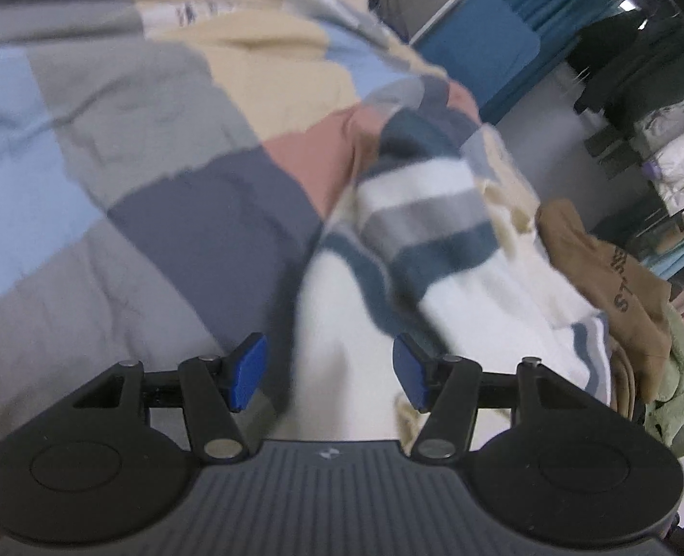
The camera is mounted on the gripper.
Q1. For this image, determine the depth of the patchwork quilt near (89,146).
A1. 19.2 cm

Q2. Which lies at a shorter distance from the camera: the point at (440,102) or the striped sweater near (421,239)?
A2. the striped sweater near (421,239)

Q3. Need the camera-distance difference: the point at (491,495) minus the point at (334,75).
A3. -40.5 cm

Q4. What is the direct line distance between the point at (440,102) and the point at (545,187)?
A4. 196.8 cm

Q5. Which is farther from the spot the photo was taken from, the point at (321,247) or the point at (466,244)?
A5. the point at (466,244)

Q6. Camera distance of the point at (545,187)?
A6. 218.5 cm

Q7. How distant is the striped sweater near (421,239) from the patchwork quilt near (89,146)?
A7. 26.9 cm

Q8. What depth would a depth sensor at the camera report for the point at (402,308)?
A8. 28.5 cm

